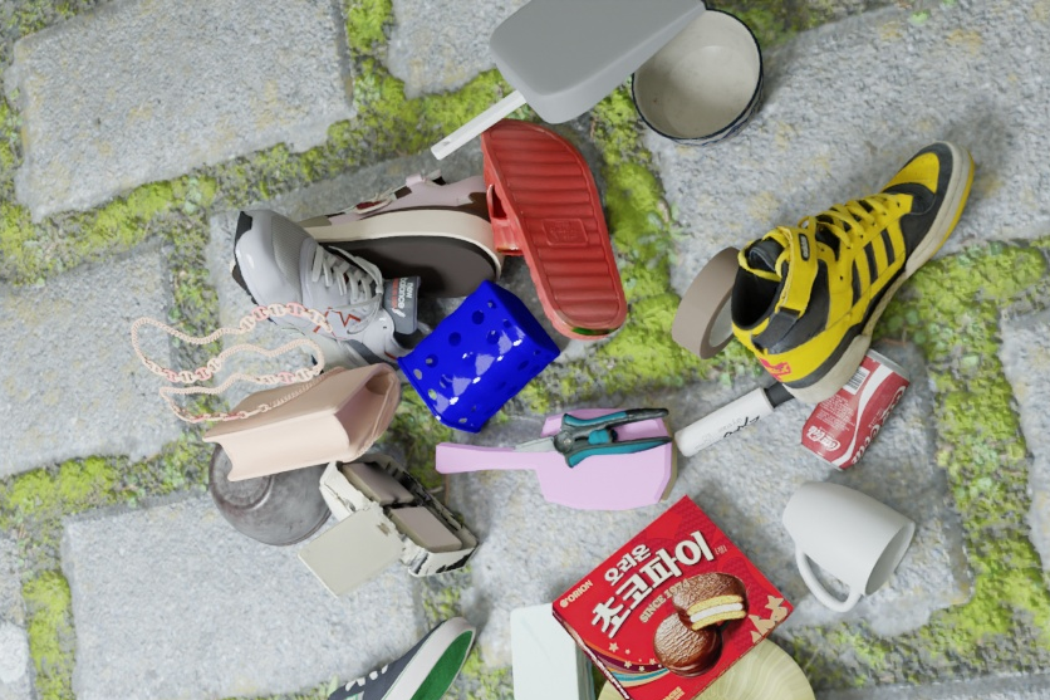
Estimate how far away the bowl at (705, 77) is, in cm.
101.2
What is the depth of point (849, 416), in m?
0.925
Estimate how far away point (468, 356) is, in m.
1.025
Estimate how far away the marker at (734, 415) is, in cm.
100.1
